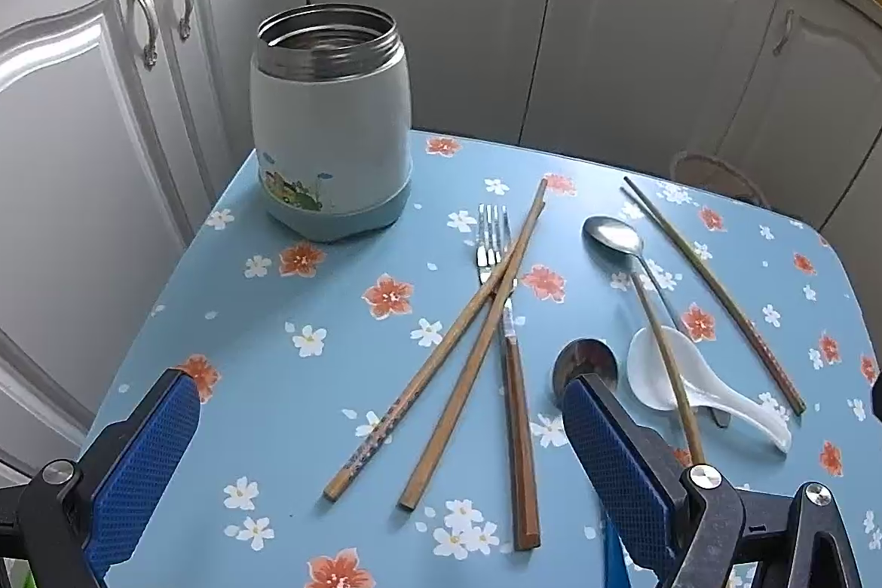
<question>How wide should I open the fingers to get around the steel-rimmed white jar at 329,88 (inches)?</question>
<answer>3.7 inches</answer>
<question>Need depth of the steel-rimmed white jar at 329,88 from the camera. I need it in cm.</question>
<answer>22.6 centimeters</answer>
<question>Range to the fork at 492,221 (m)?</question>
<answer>0.318 meters</answer>
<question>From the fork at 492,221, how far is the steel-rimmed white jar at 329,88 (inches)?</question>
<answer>6.0 inches</answer>
